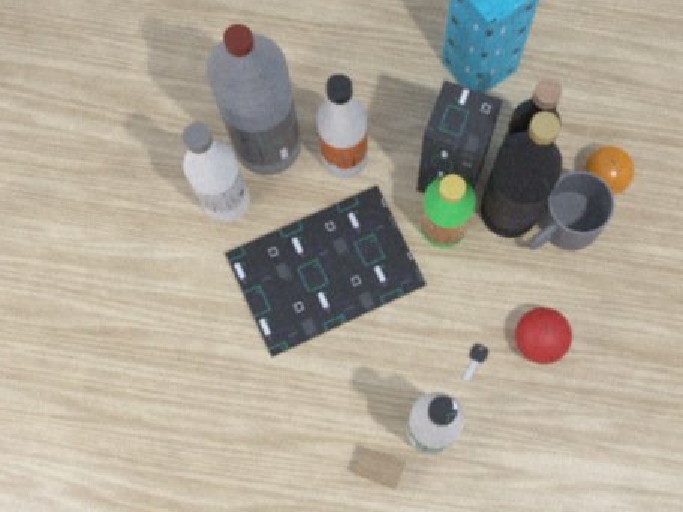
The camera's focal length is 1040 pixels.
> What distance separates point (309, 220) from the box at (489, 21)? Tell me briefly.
approx 35 centimetres
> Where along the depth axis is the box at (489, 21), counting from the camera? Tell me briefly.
Roughly 117 centimetres from the viewpoint.
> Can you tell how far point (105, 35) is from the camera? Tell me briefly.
It's roughly 142 centimetres from the lens.
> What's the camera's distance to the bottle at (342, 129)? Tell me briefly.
Estimated at 121 centimetres.
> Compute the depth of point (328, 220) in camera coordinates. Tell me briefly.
It's 134 centimetres away.
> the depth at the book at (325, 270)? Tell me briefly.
It's about 133 centimetres away.
